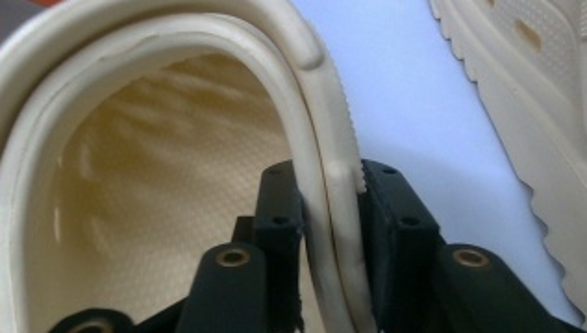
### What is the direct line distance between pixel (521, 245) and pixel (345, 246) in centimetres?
9.5 cm

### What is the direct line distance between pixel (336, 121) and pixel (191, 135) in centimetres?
8.7 cm

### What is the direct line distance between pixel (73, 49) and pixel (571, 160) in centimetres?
14.3 cm

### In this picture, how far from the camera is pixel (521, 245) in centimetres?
14.7 cm

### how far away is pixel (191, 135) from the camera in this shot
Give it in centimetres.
16.0 cm

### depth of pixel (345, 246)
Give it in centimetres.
8.8 cm

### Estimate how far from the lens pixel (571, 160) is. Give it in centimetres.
12.7 cm

